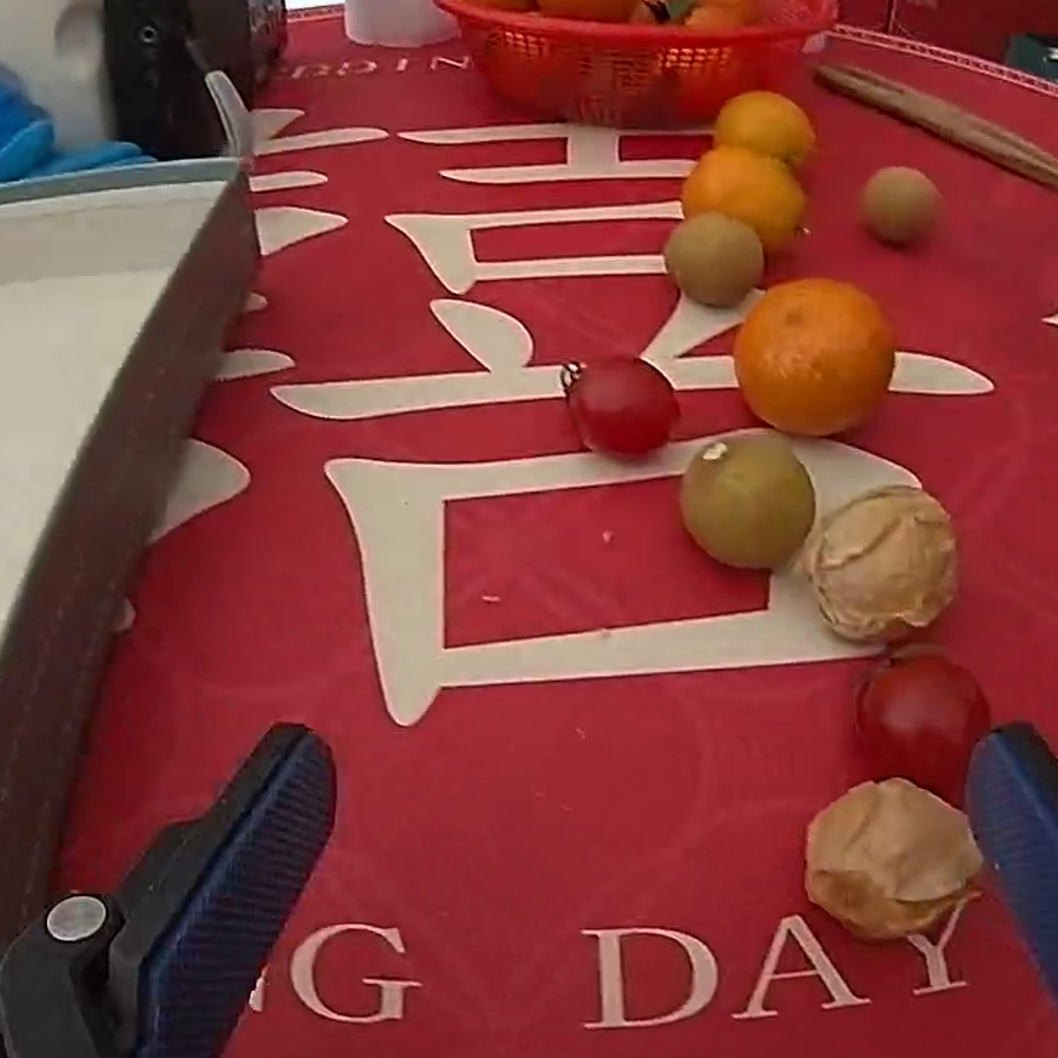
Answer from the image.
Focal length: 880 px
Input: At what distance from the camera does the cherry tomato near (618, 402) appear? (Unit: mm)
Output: Approximately 183 millimeters.
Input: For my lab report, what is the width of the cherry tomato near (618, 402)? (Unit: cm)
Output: Around 2.2 centimeters, I'd say.
